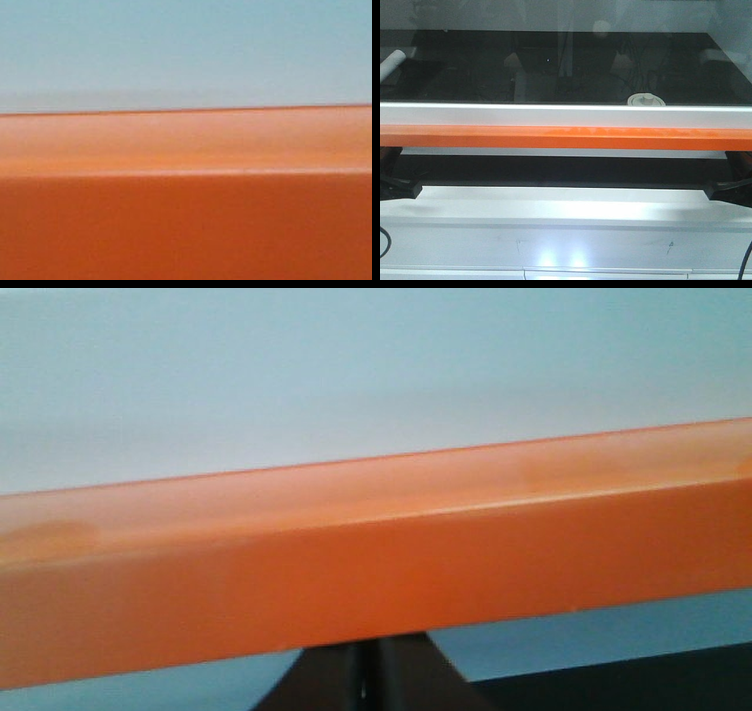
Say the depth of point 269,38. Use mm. About 102 mm.
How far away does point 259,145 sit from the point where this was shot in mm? About 93 mm.
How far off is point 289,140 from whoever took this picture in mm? About 95 mm.
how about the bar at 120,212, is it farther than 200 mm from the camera Nope.
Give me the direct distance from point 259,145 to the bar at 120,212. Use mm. About 22 mm.
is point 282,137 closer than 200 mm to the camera Yep.
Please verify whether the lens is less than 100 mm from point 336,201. Yep.
